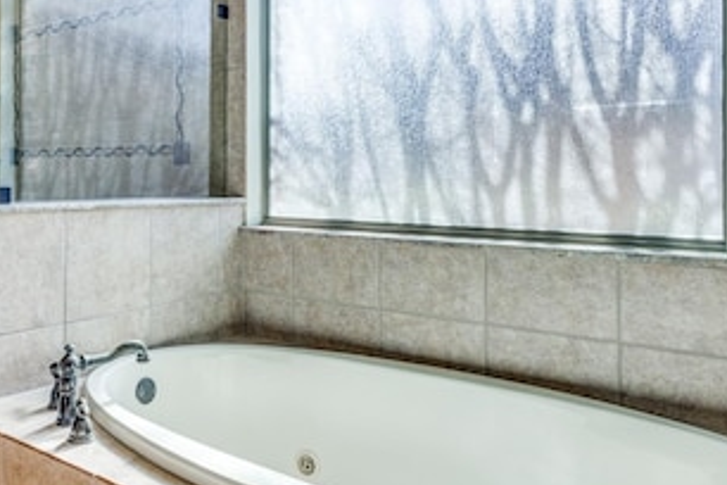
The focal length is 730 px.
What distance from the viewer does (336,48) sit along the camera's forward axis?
7.73 feet

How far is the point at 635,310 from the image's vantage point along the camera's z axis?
188 cm

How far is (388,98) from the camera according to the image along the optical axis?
2275 mm

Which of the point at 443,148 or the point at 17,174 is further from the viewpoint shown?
the point at 443,148

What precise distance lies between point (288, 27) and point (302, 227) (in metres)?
0.69

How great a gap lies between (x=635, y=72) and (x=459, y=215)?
579mm

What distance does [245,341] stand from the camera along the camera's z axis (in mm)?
2283

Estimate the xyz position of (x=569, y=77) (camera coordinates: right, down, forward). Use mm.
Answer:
(514, -436, 2006)

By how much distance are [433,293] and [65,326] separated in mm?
1003

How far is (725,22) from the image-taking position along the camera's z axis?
177 cm

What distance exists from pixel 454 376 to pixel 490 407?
4.6 inches

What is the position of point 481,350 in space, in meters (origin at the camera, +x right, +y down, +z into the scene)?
(0.29, 0.27, 2.06)

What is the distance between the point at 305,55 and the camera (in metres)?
2.42

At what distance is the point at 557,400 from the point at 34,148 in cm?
143

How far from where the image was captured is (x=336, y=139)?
2.39 metres

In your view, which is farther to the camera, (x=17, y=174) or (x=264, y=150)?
(x=264, y=150)

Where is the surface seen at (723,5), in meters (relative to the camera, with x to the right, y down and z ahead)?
(0.78, -0.54, 1.79)

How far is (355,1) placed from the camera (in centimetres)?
231

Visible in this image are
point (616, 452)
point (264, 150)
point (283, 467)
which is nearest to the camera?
point (616, 452)

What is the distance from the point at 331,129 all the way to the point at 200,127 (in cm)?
46

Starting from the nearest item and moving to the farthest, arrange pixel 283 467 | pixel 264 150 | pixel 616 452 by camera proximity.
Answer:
1. pixel 616 452
2. pixel 283 467
3. pixel 264 150

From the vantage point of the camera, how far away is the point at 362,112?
233cm

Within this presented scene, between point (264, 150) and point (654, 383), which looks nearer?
point (654, 383)
